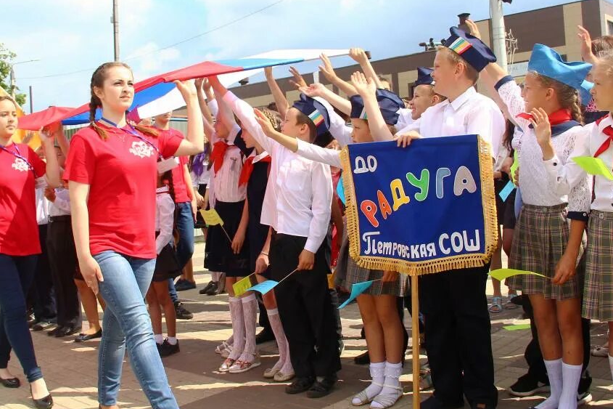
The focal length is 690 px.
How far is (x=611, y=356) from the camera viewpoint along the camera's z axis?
3.69 m

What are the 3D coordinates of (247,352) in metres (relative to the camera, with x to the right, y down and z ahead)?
(-0.47, 1.17, 5.44)

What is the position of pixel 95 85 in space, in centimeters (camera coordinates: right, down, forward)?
(-127, -72, 405)

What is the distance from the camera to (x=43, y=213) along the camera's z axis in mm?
7301

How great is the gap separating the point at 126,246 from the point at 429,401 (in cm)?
205

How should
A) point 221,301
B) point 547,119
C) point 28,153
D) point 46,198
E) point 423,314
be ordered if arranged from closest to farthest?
point 547,119 → point 423,314 → point 28,153 → point 46,198 → point 221,301

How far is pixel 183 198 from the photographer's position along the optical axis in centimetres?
635

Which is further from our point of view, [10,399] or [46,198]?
[46,198]

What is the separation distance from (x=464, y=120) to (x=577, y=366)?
4.82 ft

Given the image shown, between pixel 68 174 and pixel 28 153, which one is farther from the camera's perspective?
pixel 28 153

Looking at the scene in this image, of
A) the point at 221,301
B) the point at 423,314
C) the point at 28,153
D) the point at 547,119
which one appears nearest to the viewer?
the point at 547,119

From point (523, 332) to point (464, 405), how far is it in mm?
2084

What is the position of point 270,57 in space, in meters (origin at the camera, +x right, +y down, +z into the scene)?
(-0.26, -1.08, 5.06)

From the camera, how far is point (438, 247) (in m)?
3.74

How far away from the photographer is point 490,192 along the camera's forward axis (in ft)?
11.9

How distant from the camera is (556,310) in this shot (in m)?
4.00

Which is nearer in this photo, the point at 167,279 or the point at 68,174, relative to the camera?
the point at 68,174

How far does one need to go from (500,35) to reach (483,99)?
493 inches

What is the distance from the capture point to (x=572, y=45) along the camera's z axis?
4491 centimetres

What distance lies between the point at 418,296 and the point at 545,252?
0.80 meters

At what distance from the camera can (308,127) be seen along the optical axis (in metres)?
4.75

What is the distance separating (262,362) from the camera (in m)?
5.64

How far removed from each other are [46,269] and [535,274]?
18.3 ft
